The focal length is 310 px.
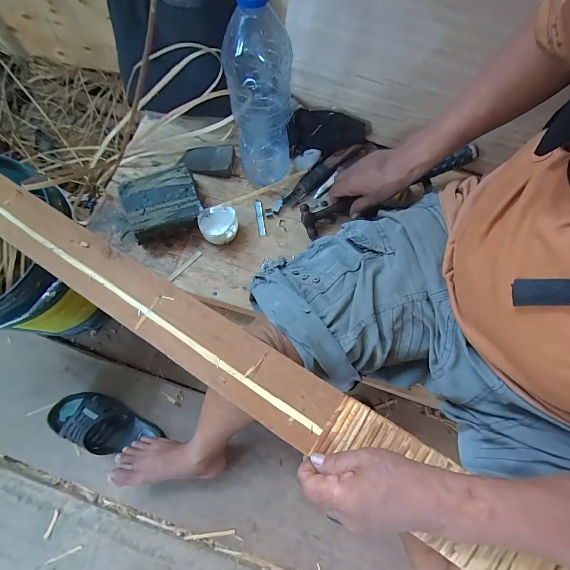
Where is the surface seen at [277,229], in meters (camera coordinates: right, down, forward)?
(-0.013, -0.093, 0.513)

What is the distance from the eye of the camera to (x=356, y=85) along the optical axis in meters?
0.492

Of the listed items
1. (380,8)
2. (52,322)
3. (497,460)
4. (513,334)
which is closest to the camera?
(513,334)

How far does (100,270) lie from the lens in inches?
16.45

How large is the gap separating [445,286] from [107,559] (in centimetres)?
82.2

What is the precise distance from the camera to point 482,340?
314mm

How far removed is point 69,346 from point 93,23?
843 mm

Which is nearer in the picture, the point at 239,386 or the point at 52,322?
the point at 239,386

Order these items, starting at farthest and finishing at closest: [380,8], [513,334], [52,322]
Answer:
[52,322], [380,8], [513,334]

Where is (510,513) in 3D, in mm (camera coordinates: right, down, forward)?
(173, 175, 236)

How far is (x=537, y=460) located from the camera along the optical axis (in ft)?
1.065

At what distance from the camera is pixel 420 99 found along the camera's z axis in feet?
1.595

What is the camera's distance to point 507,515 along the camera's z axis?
23.6 centimetres

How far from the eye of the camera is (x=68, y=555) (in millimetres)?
621

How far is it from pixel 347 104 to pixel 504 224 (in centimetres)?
35.0

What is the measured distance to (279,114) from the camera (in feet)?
1.266

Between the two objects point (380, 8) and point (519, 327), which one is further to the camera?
point (380, 8)

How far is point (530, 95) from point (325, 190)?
0.919 ft

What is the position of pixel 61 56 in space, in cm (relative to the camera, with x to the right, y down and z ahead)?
(-69.9, -71.4, 96.4)

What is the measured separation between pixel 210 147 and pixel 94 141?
73.2 cm

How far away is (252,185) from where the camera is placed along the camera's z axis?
20.81 inches

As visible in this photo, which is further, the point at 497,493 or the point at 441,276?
the point at 441,276

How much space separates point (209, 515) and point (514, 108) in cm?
86.1
